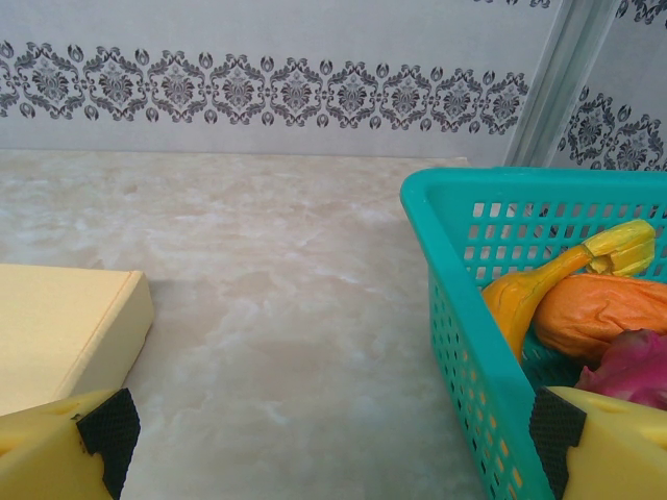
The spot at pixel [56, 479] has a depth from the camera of 0.069 m.
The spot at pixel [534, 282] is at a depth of 0.235 m.
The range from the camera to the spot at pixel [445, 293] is 0.157 m.
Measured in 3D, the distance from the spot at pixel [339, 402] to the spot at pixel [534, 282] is 0.131 m.
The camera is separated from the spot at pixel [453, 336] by 0.201 m.
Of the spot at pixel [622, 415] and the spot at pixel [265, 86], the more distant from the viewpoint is the spot at pixel [265, 86].
